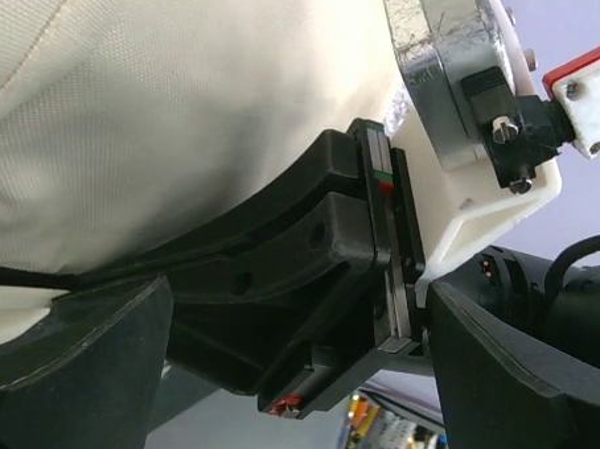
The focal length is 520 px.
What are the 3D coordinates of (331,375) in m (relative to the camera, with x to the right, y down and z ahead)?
(0.011, 0.052, 0.178)

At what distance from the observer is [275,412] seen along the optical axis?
202 mm

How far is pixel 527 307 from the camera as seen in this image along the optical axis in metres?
0.187

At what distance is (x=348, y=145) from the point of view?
167mm

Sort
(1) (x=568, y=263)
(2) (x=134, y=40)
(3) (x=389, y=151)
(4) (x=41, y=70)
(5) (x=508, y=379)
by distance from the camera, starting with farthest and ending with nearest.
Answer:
(1) (x=568, y=263) → (3) (x=389, y=151) → (2) (x=134, y=40) → (4) (x=41, y=70) → (5) (x=508, y=379)

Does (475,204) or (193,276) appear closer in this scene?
(475,204)

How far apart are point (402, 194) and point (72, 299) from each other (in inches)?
4.87

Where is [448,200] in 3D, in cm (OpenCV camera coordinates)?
(4.1, -0.7, 14.0)

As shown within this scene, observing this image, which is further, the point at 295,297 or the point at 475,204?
the point at 295,297

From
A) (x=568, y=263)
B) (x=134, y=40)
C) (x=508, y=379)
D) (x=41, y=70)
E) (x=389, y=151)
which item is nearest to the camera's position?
(x=508, y=379)

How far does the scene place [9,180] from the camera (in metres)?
0.145

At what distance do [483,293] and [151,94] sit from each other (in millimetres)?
129

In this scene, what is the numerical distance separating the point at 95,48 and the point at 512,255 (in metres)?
0.161

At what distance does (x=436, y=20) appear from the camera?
0.117 meters

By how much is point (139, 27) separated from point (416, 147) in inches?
3.50

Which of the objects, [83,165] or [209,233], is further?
[209,233]

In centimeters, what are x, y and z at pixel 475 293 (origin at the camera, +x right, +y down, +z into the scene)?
(6.1, 2.4, 17.9)

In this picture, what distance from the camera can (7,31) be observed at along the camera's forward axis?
0.362 feet

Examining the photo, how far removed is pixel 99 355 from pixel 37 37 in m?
0.071

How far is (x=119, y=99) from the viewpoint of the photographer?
0.500 ft

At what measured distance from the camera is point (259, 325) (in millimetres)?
191

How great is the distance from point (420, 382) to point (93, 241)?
2.535 ft

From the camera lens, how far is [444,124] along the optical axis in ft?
0.410
